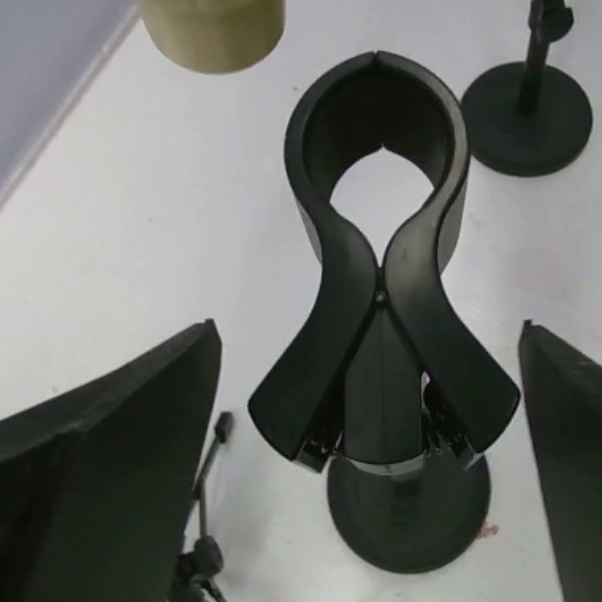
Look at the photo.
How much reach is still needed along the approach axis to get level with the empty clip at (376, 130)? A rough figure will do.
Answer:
0.05 m
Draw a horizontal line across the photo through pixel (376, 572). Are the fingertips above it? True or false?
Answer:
True
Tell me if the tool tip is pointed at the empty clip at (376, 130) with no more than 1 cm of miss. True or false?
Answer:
False
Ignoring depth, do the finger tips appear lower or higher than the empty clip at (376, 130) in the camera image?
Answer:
Lower
